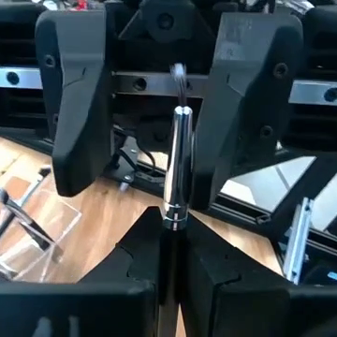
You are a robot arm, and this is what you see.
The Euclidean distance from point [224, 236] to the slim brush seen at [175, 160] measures 49.6 cm.
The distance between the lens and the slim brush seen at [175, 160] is 8.6 cm.
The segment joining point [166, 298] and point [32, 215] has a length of 36.6 cm.
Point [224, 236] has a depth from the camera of 55.7 cm.
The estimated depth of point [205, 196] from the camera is 8.2 cm.
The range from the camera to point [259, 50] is 10.8 cm.
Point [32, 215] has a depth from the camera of 40.0 cm.
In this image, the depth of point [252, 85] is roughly 10.4 cm.
